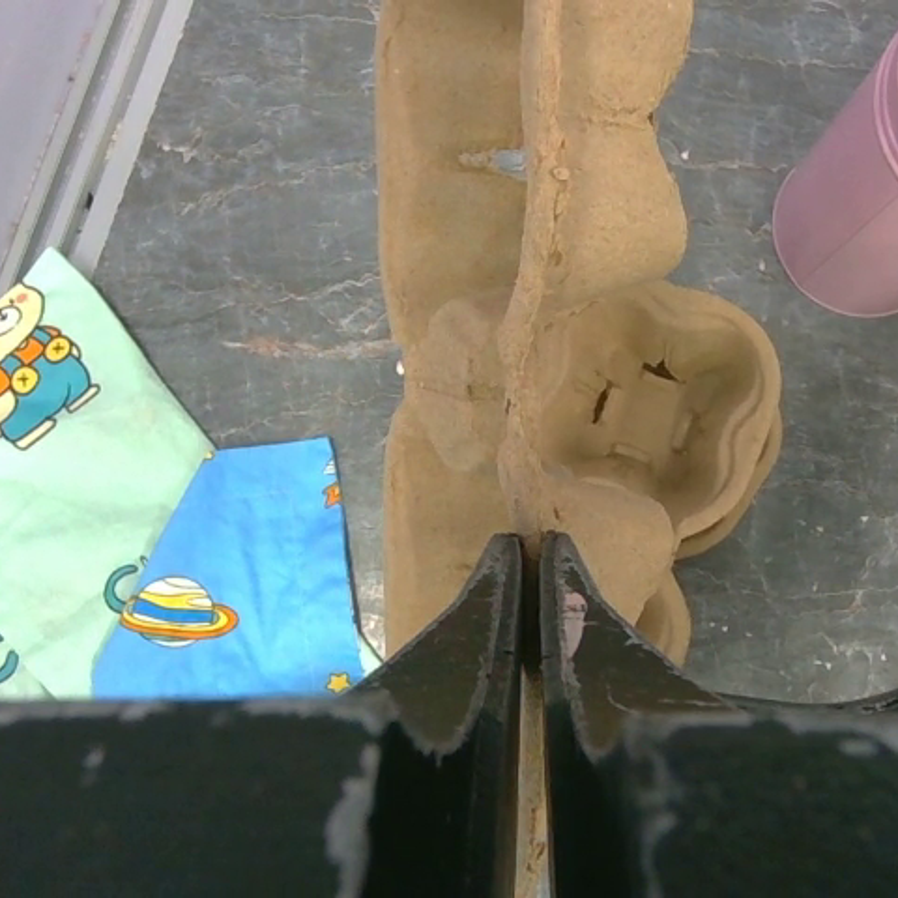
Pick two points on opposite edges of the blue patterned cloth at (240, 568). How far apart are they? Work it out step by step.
Physical size ≈ 12.4 cm
Endpoints: (114, 571), (347, 566)
Apparent size = √((347 - 114)² + (571 - 566)²) = 233 px
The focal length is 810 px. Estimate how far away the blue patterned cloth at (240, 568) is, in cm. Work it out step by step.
Depth = focal length × physical size / apparent size = 810 × 12.4 / 233 = 43.1 cm
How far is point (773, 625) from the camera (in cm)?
44.7
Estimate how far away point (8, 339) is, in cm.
44.7
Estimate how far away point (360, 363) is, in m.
0.46
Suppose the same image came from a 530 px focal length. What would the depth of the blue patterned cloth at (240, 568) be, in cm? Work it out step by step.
Depth = focal length × physical size / apparent size = 530 × 12.4 / 233 = 28.2 cm
